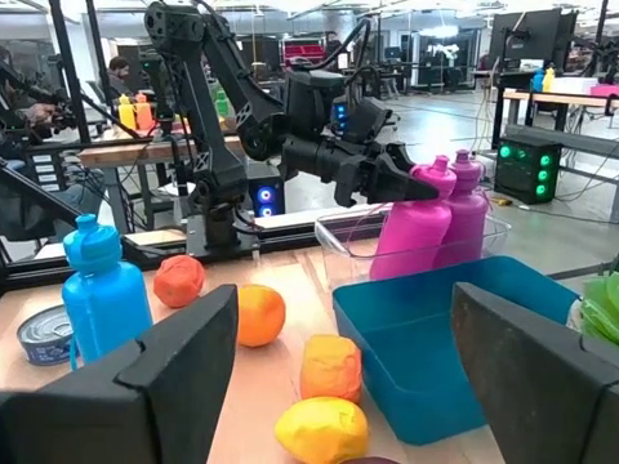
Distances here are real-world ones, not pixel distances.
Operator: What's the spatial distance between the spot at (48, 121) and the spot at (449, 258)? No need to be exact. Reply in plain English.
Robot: Measured in 3D, the distance from the spot at (48, 121) to the spot at (449, 258) is 2.0 meters.
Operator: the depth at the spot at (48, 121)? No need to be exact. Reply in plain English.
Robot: The spot at (48, 121) sits 1.9 meters from the camera.
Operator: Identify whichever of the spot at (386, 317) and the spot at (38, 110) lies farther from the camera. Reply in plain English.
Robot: For the spot at (386, 317) versus the spot at (38, 110), the deeper object is the spot at (38, 110).
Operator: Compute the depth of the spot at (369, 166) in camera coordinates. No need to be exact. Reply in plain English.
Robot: The scene depth at the spot at (369, 166) is 0.5 meters.
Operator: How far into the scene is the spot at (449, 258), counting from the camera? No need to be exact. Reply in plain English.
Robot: Relative to the camera, the spot at (449, 258) sits at a depth of 0.6 meters.
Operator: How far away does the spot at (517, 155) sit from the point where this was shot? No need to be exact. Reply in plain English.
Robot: From the viewpoint of this photo, the spot at (517, 155) is 3.4 meters away.
